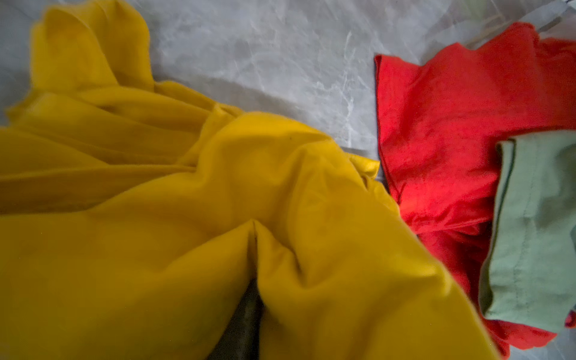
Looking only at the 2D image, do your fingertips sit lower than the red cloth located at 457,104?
yes
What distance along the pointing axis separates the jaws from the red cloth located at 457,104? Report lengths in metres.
approx. 0.12 metres
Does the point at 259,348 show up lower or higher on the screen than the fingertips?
lower
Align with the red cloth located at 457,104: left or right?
right
